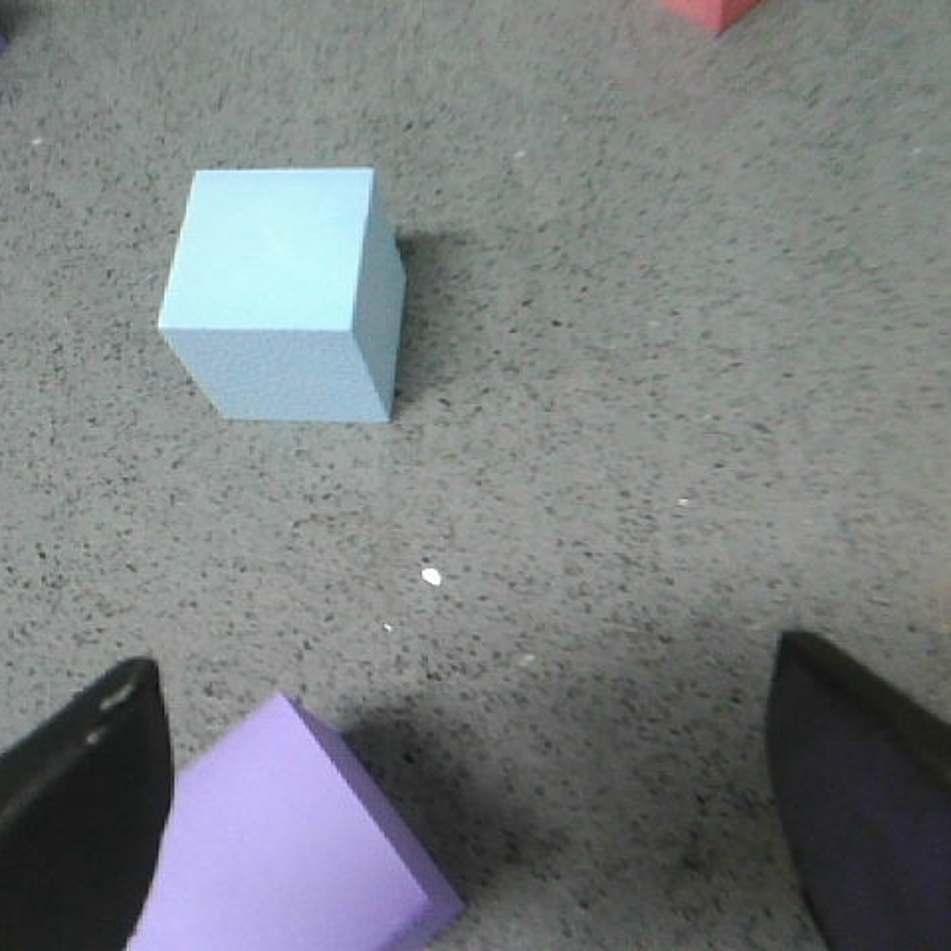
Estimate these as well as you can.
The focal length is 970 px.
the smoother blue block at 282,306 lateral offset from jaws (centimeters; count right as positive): -6
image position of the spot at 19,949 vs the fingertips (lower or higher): lower
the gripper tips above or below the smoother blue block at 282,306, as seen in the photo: below
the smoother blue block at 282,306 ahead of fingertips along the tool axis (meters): 0.19
